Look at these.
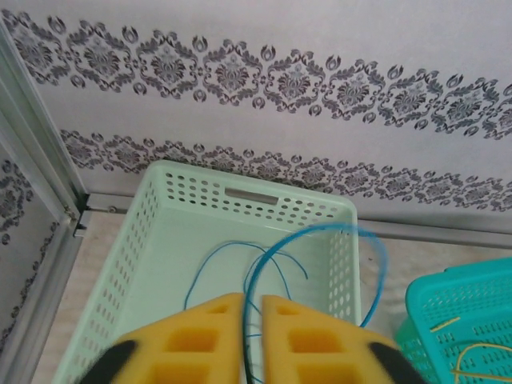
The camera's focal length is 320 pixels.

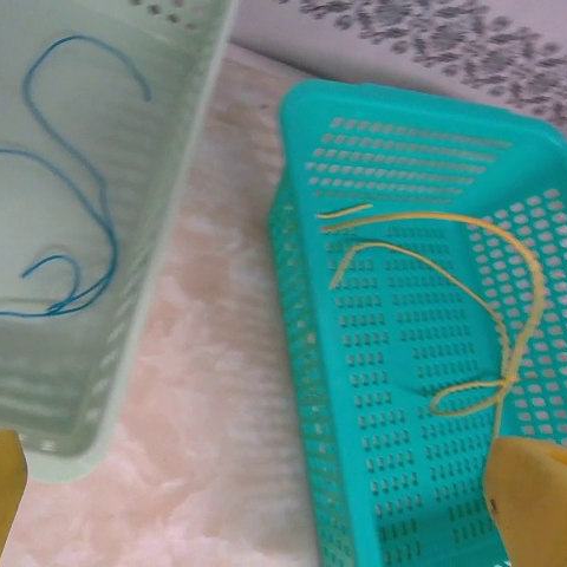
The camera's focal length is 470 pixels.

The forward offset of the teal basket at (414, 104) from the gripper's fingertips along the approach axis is 258 millimeters.
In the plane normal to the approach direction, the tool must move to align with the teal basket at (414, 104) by 104 millimeters right and 47 millimeters up.
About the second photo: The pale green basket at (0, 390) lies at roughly 258 millimeters from the camera.
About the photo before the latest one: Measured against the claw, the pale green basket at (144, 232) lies left.
